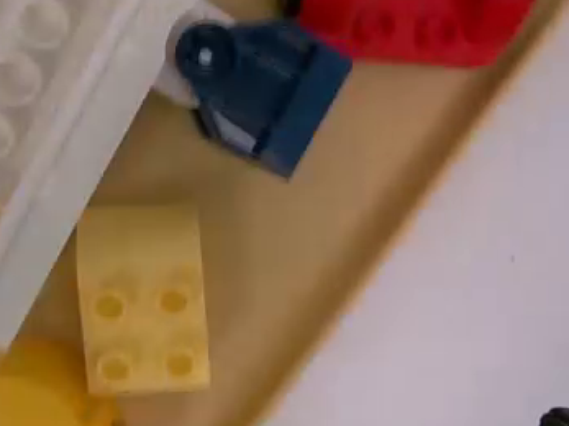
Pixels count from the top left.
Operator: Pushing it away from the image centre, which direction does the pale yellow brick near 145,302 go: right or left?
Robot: Left
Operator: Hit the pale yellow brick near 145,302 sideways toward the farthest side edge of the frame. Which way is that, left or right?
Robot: Right
